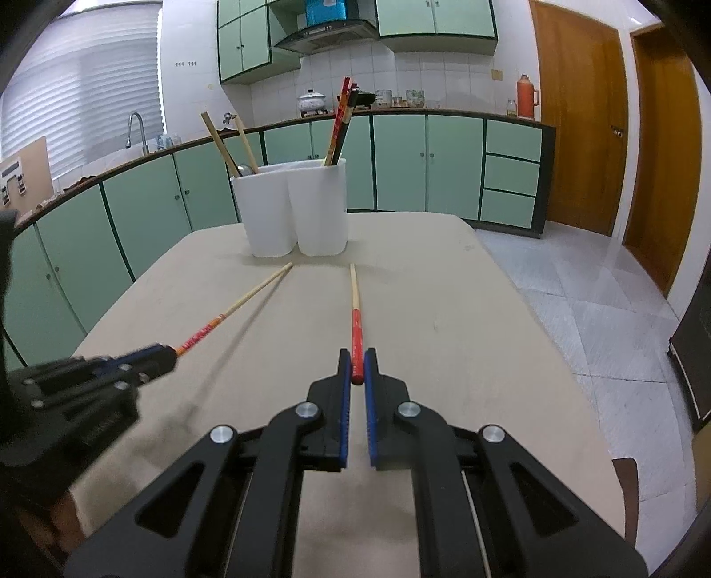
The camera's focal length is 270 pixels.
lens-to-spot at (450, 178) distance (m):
1.571
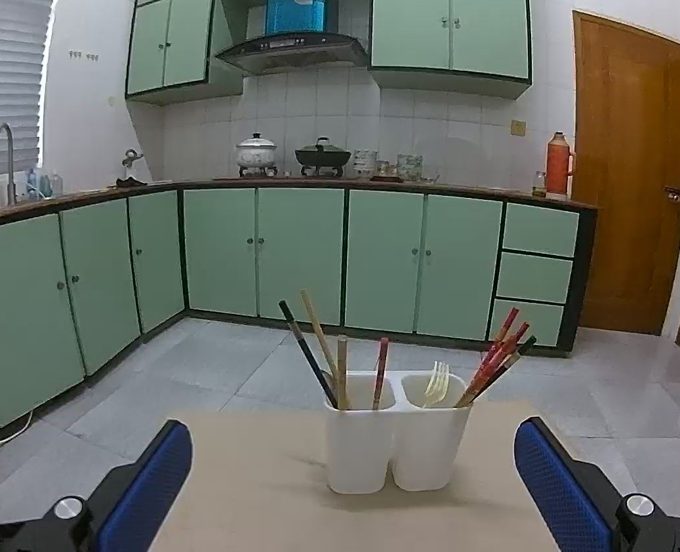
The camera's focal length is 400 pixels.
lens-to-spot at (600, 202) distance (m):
2.031
